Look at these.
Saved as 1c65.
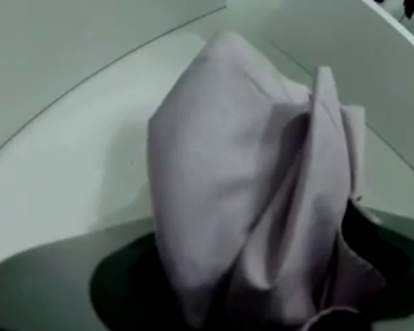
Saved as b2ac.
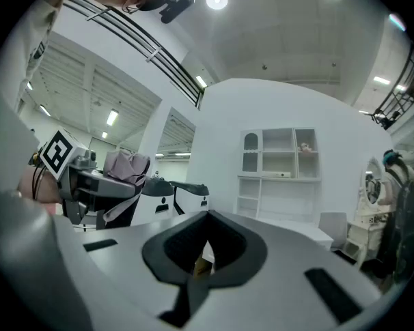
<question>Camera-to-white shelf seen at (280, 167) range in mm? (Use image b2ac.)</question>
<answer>1224</answer>
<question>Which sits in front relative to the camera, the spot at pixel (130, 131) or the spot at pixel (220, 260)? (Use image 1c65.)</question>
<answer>spot at pixel (220, 260)</answer>
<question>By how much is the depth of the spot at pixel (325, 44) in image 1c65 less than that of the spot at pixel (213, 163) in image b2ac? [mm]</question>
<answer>1751</answer>
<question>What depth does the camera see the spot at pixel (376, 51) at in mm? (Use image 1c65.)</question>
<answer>91</answer>
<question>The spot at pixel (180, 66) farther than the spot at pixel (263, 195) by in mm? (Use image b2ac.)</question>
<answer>1199</answer>
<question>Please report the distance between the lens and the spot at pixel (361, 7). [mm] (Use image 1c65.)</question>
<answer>77</answer>
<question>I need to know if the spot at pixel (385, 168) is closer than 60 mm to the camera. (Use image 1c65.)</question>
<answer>Nope.</answer>
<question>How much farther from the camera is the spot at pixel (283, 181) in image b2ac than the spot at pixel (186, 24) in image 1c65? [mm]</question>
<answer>1032</answer>
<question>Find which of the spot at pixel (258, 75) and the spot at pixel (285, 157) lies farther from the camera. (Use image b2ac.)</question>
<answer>spot at pixel (258, 75)</answer>
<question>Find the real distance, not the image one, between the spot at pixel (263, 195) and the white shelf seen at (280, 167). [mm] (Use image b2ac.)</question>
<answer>452</answer>
